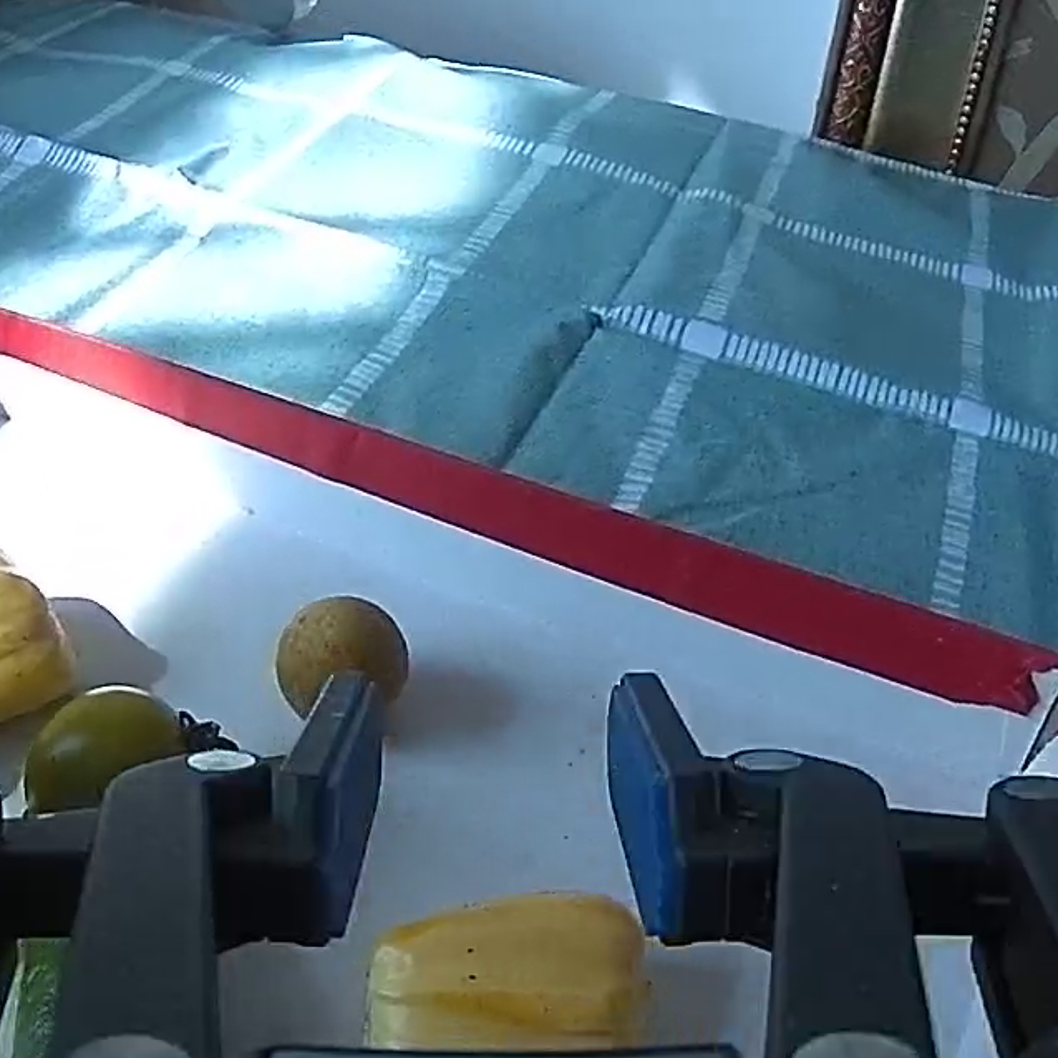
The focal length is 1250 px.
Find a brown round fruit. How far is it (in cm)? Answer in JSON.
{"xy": [335, 637], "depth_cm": 25.0}
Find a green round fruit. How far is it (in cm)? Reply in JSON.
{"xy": [113, 727], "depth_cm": 21.6}
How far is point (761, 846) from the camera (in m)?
0.092
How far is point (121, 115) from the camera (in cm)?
49.8
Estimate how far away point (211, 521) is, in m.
0.304
